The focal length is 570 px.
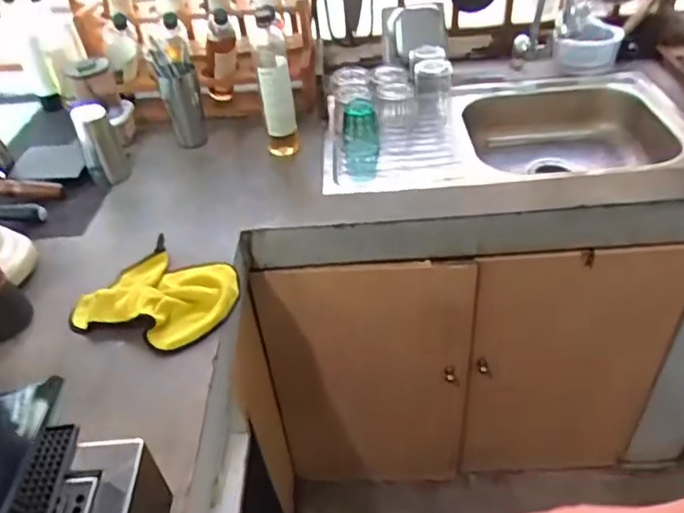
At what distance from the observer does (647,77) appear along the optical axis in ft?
4.577

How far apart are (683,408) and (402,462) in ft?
2.166

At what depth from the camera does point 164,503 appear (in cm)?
54.2

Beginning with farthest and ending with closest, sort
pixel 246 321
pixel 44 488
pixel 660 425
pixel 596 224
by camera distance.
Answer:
1. pixel 660 425
2. pixel 246 321
3. pixel 596 224
4. pixel 44 488

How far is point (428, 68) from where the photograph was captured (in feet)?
4.274

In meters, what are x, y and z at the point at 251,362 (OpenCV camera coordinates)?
(-0.190, 0.222, 1.203)

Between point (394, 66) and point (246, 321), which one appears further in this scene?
point (394, 66)

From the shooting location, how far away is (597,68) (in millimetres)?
1427

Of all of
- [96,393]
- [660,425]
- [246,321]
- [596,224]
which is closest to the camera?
[96,393]

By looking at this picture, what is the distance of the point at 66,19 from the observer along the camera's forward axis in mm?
1337

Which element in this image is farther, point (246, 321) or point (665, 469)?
point (665, 469)

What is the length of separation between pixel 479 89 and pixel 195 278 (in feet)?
2.923

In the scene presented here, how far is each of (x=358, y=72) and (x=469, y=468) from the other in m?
1.000

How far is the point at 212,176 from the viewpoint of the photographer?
3.586 ft

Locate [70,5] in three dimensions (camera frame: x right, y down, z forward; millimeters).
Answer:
(-646, -597, 1361)

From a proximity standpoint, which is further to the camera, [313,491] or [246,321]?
[313,491]

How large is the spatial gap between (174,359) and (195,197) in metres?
0.434

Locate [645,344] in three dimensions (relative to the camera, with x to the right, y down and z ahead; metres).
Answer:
(0.632, 0.184, 1.194)

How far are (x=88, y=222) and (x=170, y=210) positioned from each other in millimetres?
163

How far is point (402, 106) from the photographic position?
125.9 centimetres

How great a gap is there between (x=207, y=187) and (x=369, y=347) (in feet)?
1.514

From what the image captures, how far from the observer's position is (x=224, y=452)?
88.6cm

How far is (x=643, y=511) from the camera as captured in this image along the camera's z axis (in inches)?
16.16
